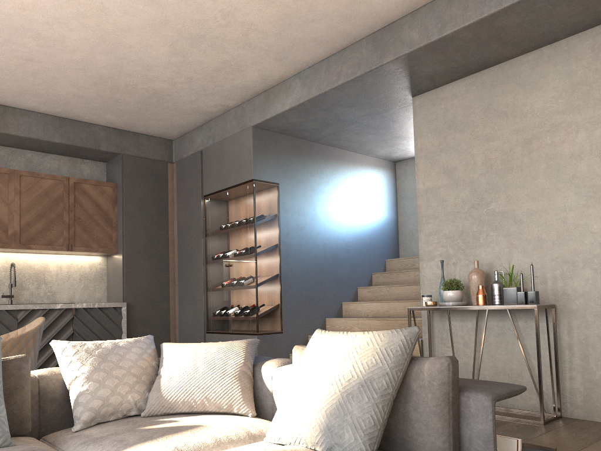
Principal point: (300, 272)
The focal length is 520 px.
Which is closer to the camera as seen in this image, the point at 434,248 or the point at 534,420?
the point at 534,420

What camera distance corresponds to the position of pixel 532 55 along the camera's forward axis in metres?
3.98

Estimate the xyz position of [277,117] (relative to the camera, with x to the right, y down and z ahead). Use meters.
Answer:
(-0.23, -1.57, 5.23)

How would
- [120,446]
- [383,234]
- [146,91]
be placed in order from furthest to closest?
[383,234]
[146,91]
[120,446]

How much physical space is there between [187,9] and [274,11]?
2.10ft

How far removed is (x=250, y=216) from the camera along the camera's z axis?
5.47 m

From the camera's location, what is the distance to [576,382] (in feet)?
12.1

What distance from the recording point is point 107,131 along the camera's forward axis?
6180 millimetres

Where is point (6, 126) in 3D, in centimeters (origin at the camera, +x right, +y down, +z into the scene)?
(-310, -154, 546)

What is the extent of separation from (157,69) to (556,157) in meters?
3.48

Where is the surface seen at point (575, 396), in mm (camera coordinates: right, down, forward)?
(1962, 877, 3698)

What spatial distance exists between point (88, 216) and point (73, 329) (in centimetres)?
135

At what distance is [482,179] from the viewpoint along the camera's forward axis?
14.0 ft

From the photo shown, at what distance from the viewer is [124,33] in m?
4.11

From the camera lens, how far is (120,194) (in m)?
6.27

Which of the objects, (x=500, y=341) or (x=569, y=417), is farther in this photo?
(x=500, y=341)

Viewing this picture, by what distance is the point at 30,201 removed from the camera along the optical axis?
5.70 meters

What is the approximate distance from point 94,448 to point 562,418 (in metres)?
3.21

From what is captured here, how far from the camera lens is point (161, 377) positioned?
2.43m

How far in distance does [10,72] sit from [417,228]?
15.7 feet

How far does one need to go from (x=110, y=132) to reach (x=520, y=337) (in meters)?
5.04

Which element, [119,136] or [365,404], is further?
[119,136]

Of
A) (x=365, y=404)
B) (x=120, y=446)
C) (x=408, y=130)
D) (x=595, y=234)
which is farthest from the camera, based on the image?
(x=408, y=130)
